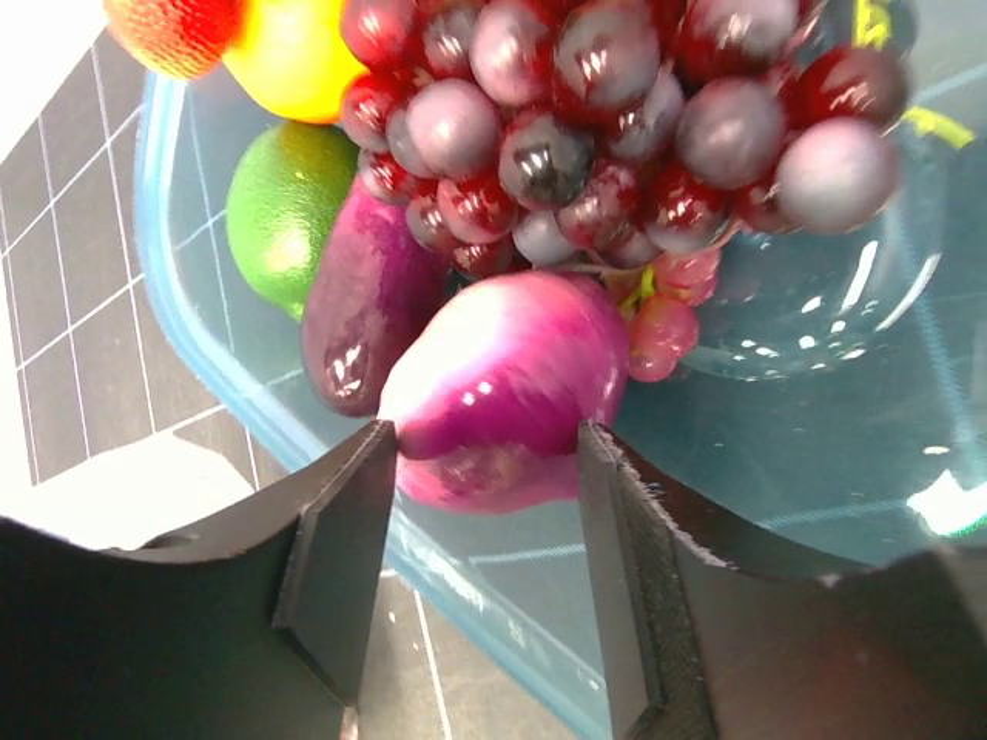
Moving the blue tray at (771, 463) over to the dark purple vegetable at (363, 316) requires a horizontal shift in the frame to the left.
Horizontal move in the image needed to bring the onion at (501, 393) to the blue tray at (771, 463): right.
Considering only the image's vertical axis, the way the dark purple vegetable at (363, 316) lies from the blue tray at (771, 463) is up.
